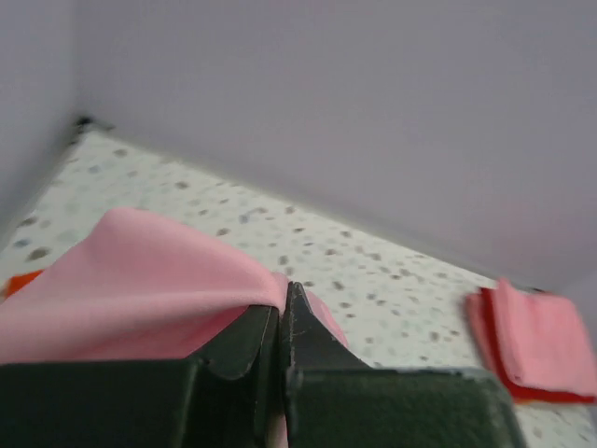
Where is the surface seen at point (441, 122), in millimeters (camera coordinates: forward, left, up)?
(597, -226, 172)

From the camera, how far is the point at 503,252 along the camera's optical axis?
87.8cm

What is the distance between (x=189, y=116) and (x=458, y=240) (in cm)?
64.0

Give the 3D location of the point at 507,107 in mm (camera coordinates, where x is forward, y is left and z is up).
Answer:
(570, -322, 189)

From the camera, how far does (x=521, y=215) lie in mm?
768

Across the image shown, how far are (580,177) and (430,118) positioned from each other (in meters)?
0.337

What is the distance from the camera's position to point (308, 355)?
0.076m

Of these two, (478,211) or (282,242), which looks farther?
(478,211)

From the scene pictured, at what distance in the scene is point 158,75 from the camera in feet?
1.831

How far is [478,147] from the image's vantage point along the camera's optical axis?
0.632 m

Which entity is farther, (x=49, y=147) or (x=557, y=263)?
(x=557, y=263)

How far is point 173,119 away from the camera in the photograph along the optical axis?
61.9cm

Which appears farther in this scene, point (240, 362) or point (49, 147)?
point (49, 147)

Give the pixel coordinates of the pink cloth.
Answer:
(141,281)

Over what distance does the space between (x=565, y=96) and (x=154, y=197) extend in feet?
2.196

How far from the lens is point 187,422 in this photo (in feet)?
0.111

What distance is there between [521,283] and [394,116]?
0.668m

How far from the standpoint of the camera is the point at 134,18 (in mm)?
494
